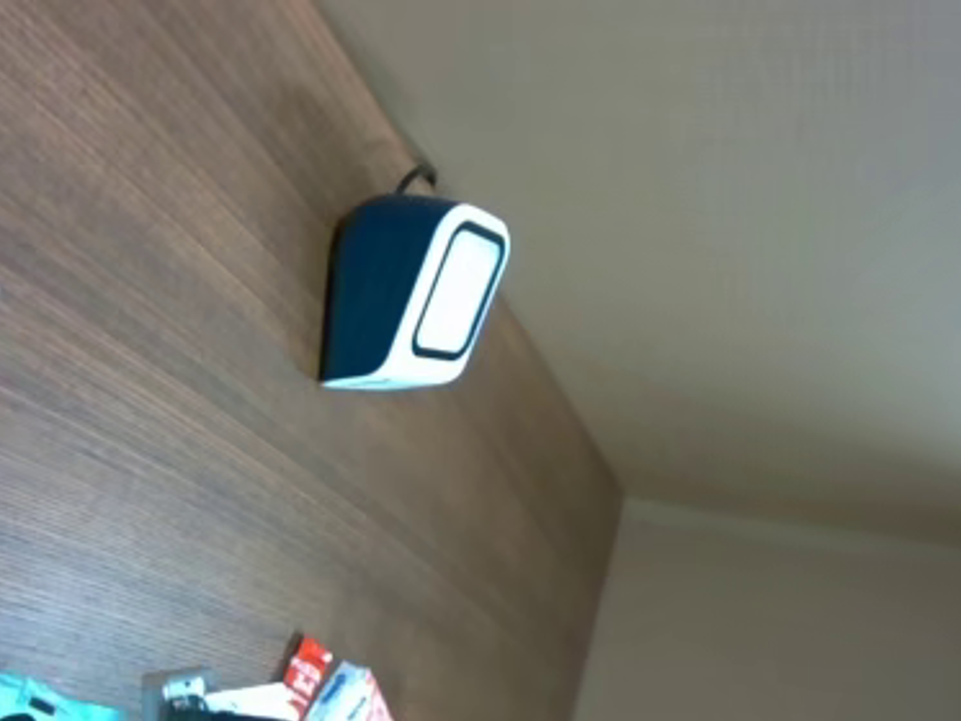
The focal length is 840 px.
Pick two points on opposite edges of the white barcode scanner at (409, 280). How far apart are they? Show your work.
Physical size: about 10.3 cm
Edges: (330, 271), (496, 290)
Size in pixels = sqrt((496 - 330)^2 + (290 - 271)^2) = 167 px
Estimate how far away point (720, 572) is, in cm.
108.3
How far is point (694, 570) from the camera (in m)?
1.096
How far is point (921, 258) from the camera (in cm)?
53.6
